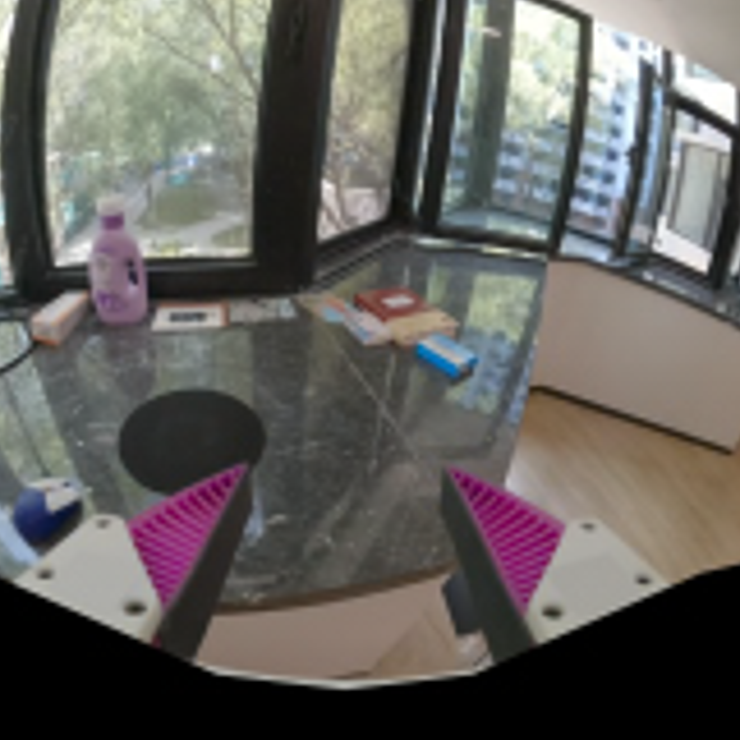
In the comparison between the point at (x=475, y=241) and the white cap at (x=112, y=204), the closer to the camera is the white cap at (x=112, y=204).
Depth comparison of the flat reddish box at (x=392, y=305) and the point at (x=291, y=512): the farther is the flat reddish box at (x=392, y=305).
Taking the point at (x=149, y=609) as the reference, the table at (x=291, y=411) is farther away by 54.7 cm.
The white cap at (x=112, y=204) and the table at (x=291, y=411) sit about 52.7 cm from each other.
